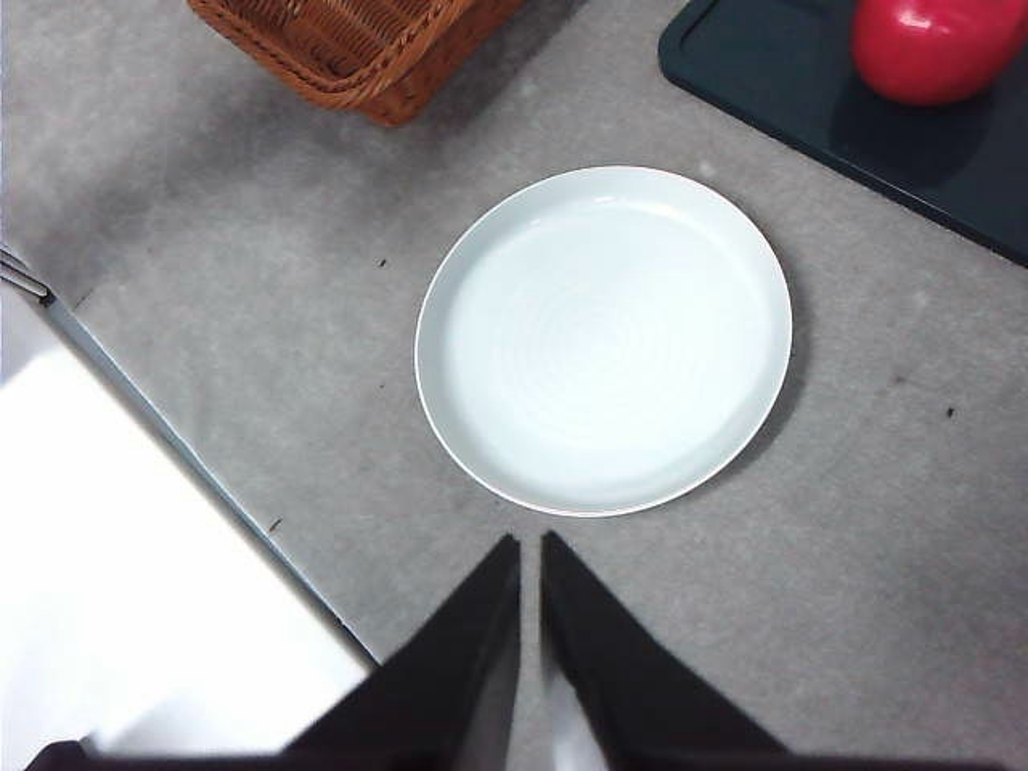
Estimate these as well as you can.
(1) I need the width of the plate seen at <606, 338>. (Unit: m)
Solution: Just about 0.186 metres.
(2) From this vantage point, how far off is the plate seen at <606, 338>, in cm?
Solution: The depth is 36.8 centimetres.
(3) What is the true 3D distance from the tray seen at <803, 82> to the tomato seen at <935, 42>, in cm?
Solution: Just about 7.7 centimetres.
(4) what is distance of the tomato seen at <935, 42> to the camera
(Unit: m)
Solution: Approximately 0.317 metres.
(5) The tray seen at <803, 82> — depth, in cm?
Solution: Roughly 38.6 centimetres from the viewpoint.
